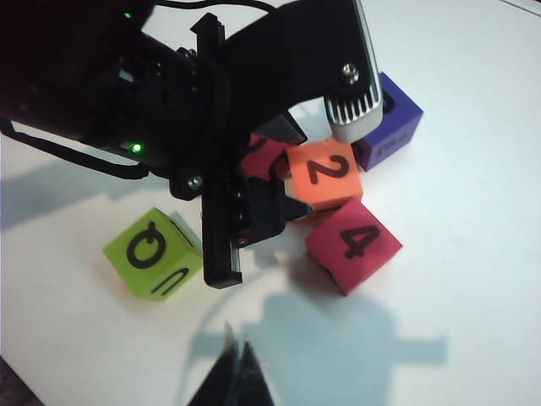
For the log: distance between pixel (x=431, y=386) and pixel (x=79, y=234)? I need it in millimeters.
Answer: The distance from pixel (x=431, y=386) to pixel (x=79, y=234) is 327 mm.
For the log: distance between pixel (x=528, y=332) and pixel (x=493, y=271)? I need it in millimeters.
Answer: The distance from pixel (x=528, y=332) to pixel (x=493, y=271) is 50 mm.
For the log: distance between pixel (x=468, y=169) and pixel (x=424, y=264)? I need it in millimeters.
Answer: The distance from pixel (x=468, y=169) to pixel (x=424, y=264) is 93 mm.
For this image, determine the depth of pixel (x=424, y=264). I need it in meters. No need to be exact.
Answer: Pixel (x=424, y=264) appears at a camera distance of 0.32 m.
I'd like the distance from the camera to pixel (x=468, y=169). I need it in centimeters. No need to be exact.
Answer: Seen from the camera, pixel (x=468, y=169) lies at a depth of 34 cm.
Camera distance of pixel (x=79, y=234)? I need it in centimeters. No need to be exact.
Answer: The camera is separated from pixel (x=79, y=234) by 36 cm.
